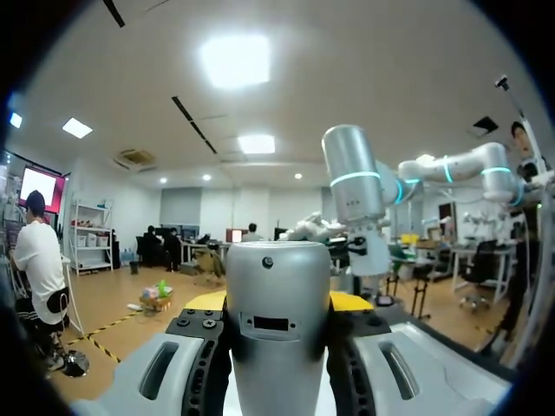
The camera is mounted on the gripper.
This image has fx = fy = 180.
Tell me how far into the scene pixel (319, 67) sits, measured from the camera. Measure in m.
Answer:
Pixel (319, 67) sits about 1.366 m away.
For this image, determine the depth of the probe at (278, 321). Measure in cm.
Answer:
6.7 cm.
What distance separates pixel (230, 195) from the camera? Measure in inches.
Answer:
I'd estimate 194.9 in.
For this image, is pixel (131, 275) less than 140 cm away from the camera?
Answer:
No
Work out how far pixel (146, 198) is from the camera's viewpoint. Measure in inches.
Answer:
174.7 in from the camera.
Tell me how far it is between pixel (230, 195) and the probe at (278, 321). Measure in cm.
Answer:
Somewhere around 512.3 cm.
